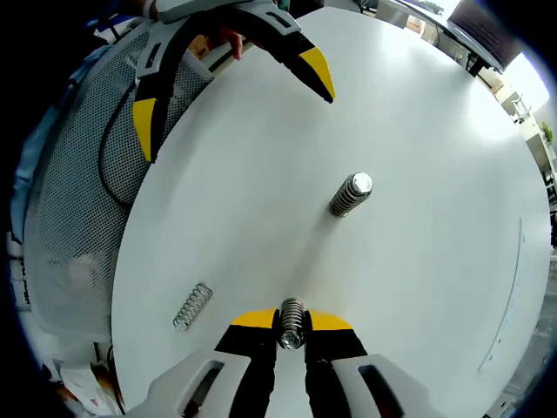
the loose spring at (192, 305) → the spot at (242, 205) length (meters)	0.095
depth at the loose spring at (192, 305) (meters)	0.129
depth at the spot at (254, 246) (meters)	0.143
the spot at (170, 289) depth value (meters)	0.140
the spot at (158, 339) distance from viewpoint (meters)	0.132
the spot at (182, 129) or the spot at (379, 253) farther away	spot at (182, 129)
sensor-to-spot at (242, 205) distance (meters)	0.149
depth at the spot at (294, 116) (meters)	0.160
